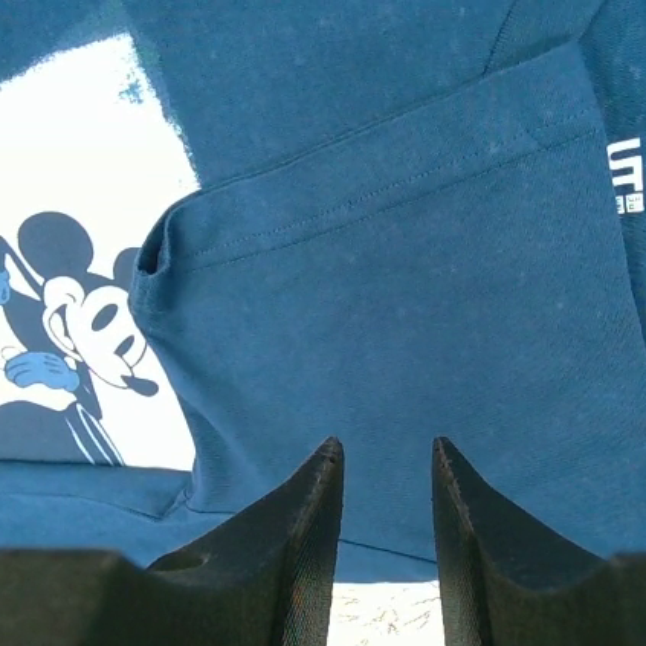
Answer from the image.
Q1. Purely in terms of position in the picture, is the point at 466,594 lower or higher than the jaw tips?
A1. Lower

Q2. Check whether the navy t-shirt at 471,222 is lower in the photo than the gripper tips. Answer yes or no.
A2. No

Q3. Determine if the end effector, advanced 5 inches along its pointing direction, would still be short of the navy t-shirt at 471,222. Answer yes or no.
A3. No

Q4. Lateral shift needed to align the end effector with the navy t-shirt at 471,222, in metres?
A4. right 0.026

